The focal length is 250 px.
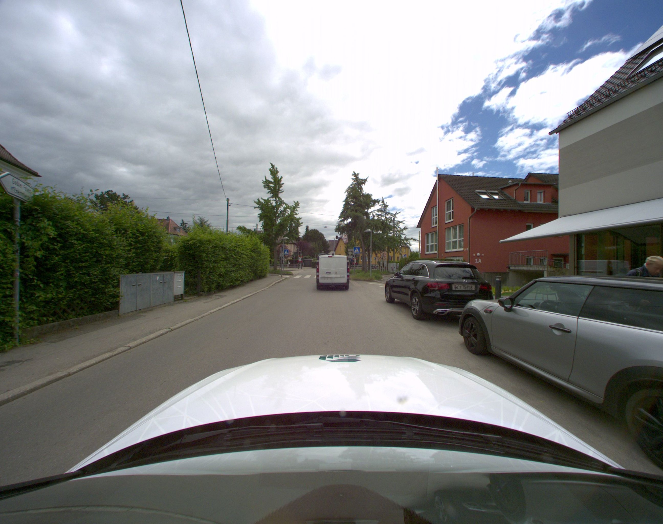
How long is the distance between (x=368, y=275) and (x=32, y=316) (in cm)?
1805

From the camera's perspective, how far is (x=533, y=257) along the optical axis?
2020 centimetres

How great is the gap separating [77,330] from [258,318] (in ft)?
12.3

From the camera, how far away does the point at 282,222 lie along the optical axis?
2912cm

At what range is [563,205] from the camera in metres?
10.1

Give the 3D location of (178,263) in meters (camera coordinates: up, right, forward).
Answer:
(-0.15, -7.20, 11.30)

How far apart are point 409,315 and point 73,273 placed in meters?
8.21

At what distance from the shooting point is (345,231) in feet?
78.1

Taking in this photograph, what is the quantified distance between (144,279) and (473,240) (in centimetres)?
2067

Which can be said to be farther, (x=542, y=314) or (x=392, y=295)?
(x=392, y=295)

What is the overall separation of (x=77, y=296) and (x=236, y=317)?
3.49 meters

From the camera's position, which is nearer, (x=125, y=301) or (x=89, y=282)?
(x=89, y=282)

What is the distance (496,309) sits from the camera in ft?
12.4

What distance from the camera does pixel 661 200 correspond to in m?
6.38

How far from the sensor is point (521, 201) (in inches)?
796

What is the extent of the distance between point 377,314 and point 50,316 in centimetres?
746

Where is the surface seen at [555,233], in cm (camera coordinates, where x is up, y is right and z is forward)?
(79, 664, 750)

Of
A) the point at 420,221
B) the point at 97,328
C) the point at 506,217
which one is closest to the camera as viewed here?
the point at 97,328

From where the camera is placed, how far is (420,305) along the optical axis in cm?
662

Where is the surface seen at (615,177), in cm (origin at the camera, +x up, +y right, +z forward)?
(276, 944, 840)

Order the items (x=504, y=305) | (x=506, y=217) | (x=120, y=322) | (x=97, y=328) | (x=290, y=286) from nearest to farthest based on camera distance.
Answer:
1. (x=504, y=305)
2. (x=97, y=328)
3. (x=120, y=322)
4. (x=290, y=286)
5. (x=506, y=217)

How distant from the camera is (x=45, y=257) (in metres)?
4.94

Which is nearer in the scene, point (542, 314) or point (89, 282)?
point (542, 314)
